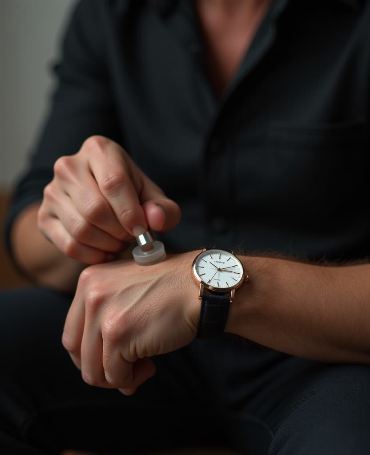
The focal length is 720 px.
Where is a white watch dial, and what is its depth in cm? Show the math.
Position in the image: (219, 269)
Edges: (194, 262), (243, 277)
Apparent size = sqrt((243 - 194)**2 + (277 - 262)**2) = 51 px
Actual size ~ 3.9 cm
Distance from the camera = focal length * actual size / apparent size = 720 * 3.9 / 51 = 55.1 cm
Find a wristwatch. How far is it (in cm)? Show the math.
Position in the image: (216, 288)
Edges: (210, 337), (221, 249)
Apparent size = sqrt((221 - 210)**2 + (337 - 249)**2) = 89 px
Actual size ~ 6.6 cm
Distance from the camera = focal length * actual size / apparent size = 720 * 6.6 / 89 = 53.4 cm
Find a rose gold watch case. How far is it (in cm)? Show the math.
Position in the image: (211, 287)
Edges: (191, 269), (241, 285)
Apparent size = sqrt((241 - 191)**2 + (285 - 269)**2) = 52 px
Actual size ~ 3.9 cm
Distance from the camera = focal length * actual size / apparent size = 720 * 3.9 / 52 = 54.0 cm
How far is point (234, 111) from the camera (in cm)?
71.8
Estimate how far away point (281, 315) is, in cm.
54.4
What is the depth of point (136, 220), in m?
0.556
